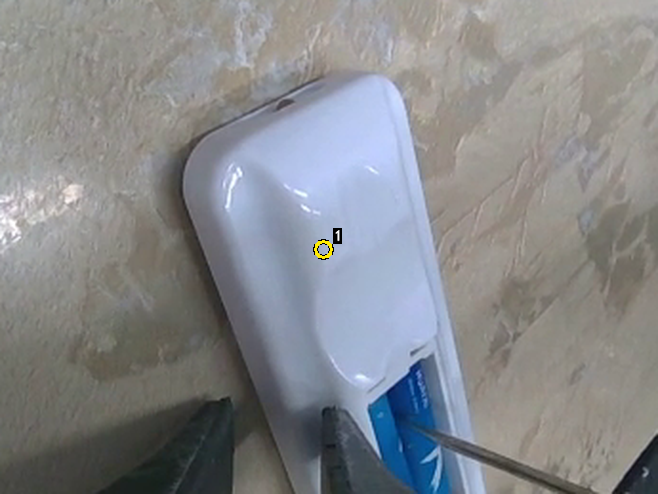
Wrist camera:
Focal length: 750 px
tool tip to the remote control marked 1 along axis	0.016 m
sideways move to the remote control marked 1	right 0.010 m
